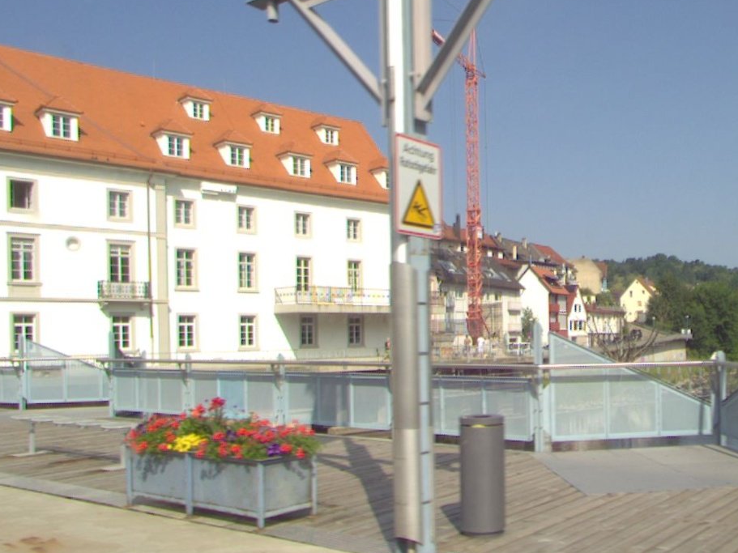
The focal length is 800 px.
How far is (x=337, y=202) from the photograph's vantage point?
53939mm

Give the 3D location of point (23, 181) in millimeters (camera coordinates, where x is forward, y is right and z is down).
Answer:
(47267, -17922, -4702)

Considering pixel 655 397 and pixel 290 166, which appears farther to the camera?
pixel 290 166

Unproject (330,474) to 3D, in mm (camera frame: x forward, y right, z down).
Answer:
(8130, -369, 1922)

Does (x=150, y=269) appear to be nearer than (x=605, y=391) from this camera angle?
No

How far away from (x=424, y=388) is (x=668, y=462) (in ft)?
161

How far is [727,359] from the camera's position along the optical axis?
29.7 feet

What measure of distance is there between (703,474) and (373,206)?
1923 inches

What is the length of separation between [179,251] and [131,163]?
204 inches

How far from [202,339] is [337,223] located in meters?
11.6

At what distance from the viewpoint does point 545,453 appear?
880cm

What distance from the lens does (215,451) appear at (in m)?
6.22

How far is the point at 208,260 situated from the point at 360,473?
41685 millimetres

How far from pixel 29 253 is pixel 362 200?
19335 mm

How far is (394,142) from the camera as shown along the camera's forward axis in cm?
467

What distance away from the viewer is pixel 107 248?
149 feet

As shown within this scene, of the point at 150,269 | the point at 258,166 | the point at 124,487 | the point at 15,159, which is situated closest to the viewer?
the point at 124,487

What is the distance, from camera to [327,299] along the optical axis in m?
52.0

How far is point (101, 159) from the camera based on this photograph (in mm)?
44856

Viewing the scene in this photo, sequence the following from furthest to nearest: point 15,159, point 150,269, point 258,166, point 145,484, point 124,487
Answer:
point 258,166
point 150,269
point 15,159
point 124,487
point 145,484

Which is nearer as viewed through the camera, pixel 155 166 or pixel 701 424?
pixel 701 424

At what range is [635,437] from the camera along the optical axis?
352 inches

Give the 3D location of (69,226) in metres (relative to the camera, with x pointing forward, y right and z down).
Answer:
(44.32, -14.74, -2.32)
